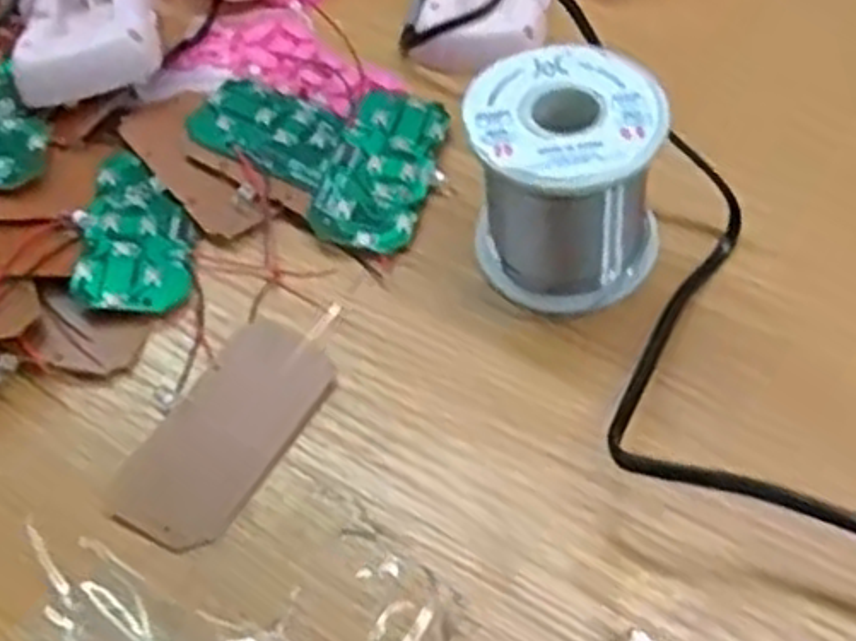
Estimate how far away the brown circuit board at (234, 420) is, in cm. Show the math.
Edges: (302, 334), (145, 538)
Actual span ≈ 7.9 cm
Apparent span = √((302 − 145)² + (538 − 334)²) = 257 px
Focal length ≈ 1070 px
Distance from the camera = focal length × actual span ÷ apparent span = 1070 × 7.9 ÷ 257 = 32.9 cm
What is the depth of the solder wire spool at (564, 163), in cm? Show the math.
Edges: (568, 43), (568, 315)
Actual span ≈ 8.9 cm
Apparent span = 315 − 43 = 272 px
Distance from the camera = focal length × actual span ÷ apparent span = 1070 × 8.9 ÷ 272 = 35.0 cm
